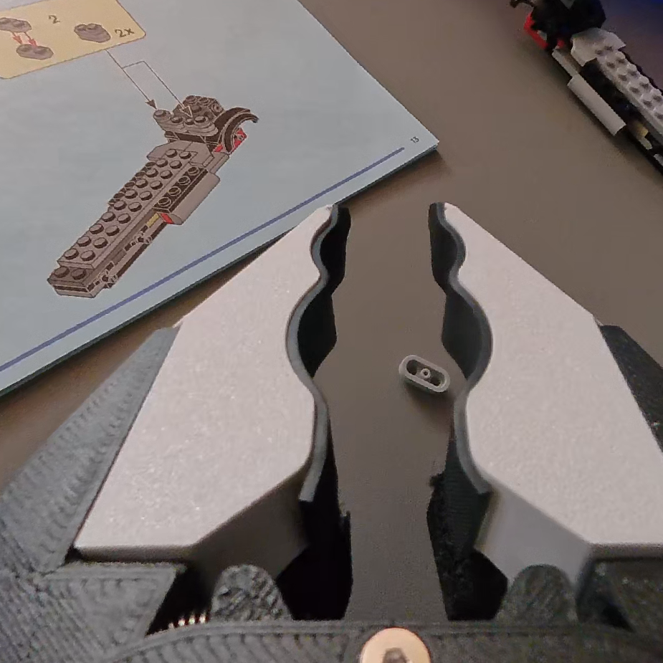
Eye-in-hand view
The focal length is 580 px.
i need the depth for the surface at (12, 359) 0.158 m
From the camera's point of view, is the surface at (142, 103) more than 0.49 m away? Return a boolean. False
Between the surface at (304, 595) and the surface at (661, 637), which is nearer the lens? The surface at (661, 637)
